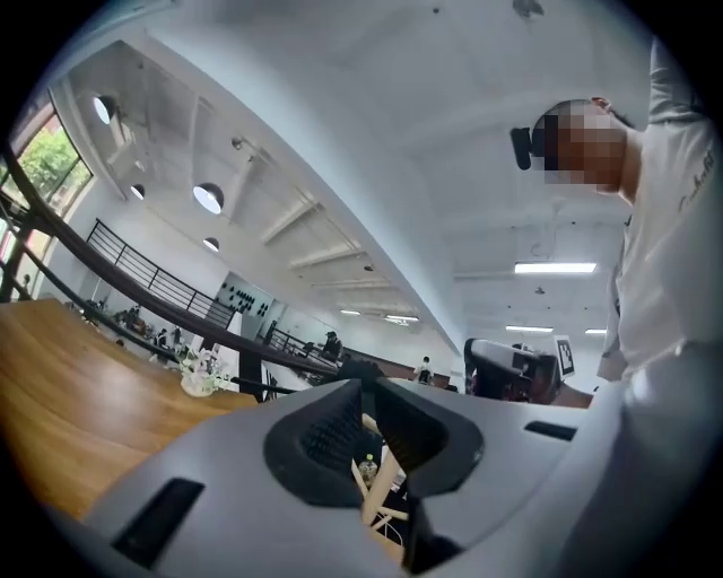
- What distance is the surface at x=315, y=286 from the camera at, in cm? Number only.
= 723
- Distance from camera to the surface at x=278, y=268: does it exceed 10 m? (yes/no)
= No.
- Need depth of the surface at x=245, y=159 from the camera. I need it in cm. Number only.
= 258
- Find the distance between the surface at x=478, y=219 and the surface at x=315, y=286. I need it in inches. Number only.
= 249
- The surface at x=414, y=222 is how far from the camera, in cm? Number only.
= 223
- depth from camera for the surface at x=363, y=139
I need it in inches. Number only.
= 59
